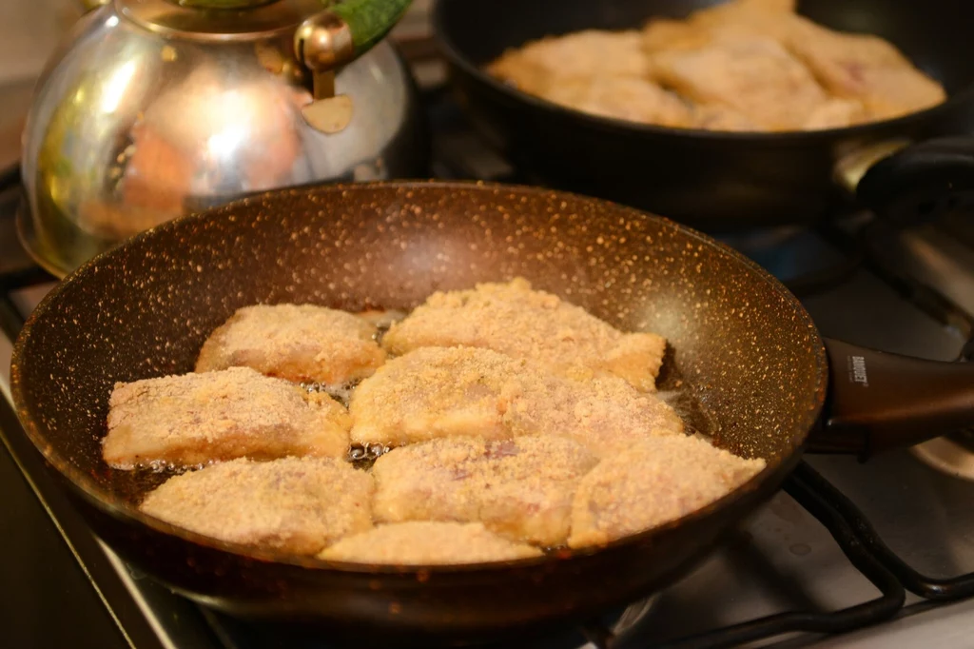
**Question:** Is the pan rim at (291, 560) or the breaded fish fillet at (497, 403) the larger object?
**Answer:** The pan rim.

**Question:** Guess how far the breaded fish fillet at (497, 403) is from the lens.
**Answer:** 58.1 centimeters.

